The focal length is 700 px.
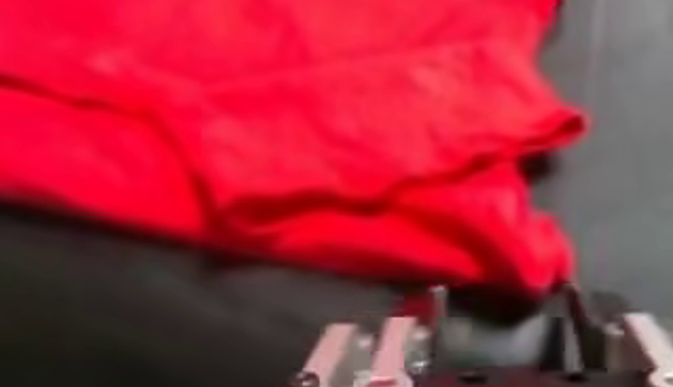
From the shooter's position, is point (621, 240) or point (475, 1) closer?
point (621, 240)

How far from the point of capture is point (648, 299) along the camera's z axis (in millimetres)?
239

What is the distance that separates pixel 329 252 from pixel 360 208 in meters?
0.023

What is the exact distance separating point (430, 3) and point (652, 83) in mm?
112

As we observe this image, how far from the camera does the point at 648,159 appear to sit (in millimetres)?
279

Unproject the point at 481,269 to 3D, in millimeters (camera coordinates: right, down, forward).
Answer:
(54, 28, 256)

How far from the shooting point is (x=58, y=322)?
273 mm

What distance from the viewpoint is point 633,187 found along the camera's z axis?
27.2cm

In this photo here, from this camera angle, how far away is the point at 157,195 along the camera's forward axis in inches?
10.94

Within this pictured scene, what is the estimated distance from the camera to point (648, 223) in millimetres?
260

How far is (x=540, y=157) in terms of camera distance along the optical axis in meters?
0.289

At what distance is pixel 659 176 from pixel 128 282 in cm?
21.3

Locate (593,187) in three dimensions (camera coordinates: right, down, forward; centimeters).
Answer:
(10.6, -0.2, 27.5)

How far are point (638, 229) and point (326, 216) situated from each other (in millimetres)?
121

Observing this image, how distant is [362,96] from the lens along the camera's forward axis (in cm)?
27.9

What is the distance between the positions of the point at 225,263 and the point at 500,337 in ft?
0.355

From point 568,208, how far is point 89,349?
18.9cm

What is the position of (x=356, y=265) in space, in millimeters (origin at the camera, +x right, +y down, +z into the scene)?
(9, 27, 270)

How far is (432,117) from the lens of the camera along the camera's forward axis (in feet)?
0.873
